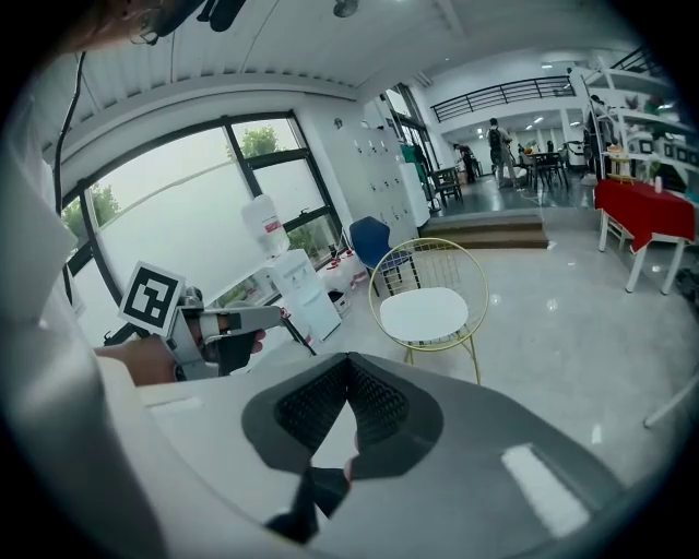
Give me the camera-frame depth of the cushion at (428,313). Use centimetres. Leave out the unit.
70.2
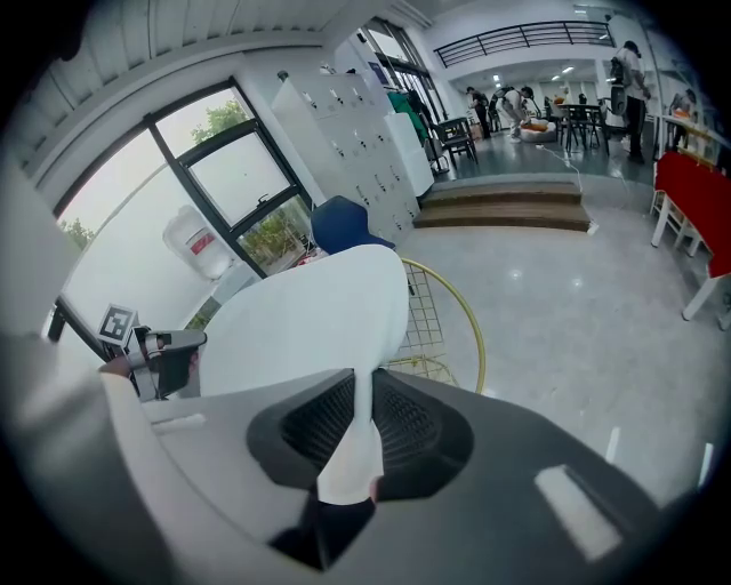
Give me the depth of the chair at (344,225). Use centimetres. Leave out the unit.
122.0
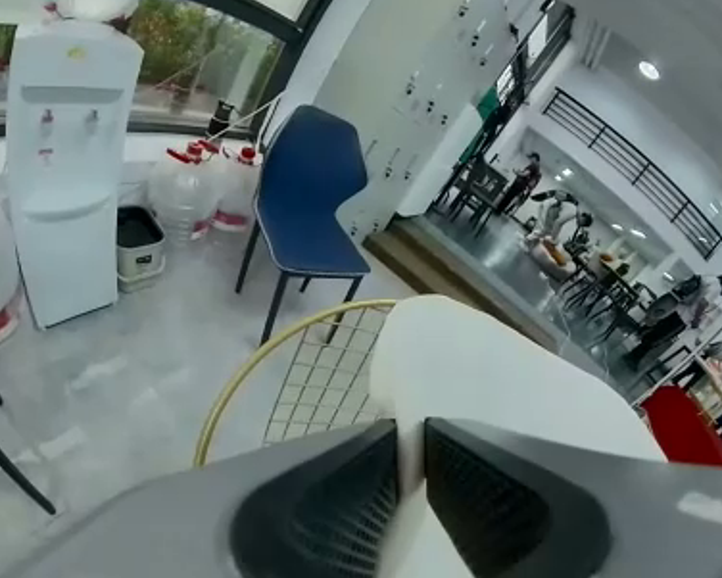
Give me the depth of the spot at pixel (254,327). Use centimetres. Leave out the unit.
117.5
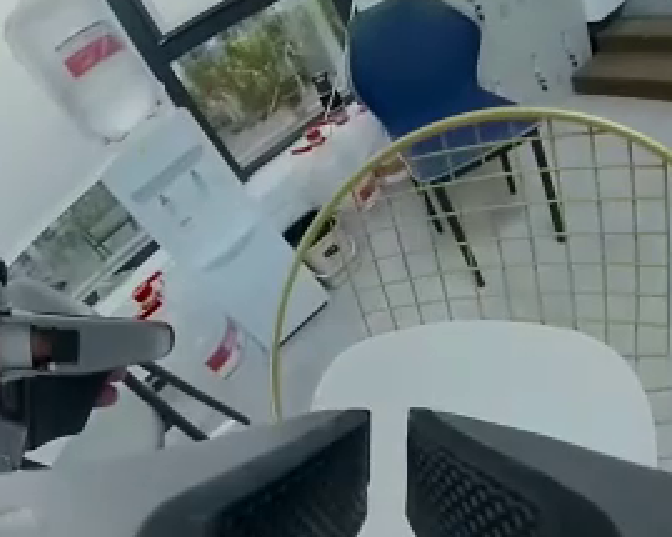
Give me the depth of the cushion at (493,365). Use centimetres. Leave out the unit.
42.6
